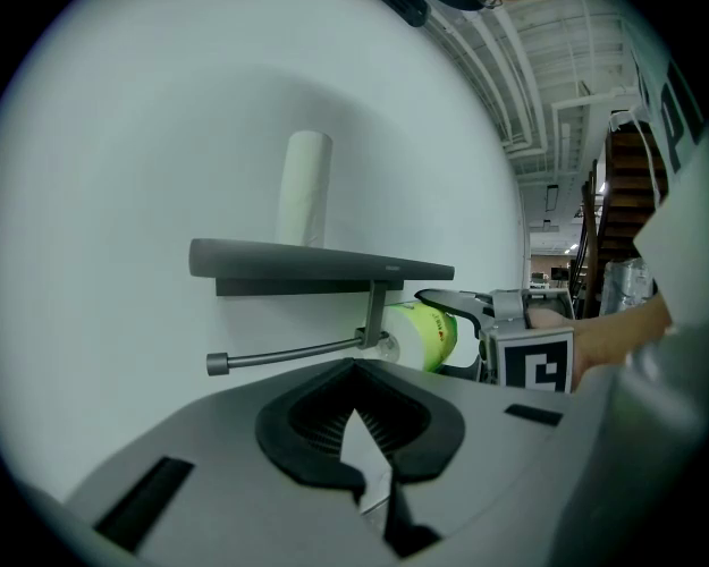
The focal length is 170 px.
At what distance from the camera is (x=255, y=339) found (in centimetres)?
17.2

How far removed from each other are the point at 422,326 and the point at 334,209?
6.73 inches

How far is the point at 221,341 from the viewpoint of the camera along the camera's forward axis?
0.495ft

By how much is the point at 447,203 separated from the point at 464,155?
25.2cm

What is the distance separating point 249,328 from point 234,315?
21mm

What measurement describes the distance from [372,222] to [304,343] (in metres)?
0.190

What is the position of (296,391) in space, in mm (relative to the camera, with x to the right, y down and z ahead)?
(-24, 46, 63)

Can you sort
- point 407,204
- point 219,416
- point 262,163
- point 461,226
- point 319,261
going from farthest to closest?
point 461,226
point 407,204
point 262,163
point 319,261
point 219,416

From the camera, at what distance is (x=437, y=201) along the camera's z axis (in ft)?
1.085

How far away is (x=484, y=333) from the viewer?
4.62 inches

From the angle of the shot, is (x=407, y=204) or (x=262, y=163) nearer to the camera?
(x=262, y=163)

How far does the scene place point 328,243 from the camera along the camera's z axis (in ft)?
0.678

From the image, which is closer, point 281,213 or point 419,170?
point 281,213

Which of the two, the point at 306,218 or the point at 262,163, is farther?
the point at 262,163

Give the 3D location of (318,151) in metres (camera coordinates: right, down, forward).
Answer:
(-0.028, -0.101, 0.110)

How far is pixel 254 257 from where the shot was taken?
81 mm

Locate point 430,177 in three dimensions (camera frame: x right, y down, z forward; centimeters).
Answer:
(16.2, -22.5, 31.0)

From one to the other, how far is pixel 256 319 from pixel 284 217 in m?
0.118

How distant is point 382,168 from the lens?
23.8 cm

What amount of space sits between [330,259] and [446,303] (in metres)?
0.152

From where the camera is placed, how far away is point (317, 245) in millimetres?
127

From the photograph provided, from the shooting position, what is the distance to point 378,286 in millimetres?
154

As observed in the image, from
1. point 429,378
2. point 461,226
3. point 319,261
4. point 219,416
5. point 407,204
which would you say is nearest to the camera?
point 219,416
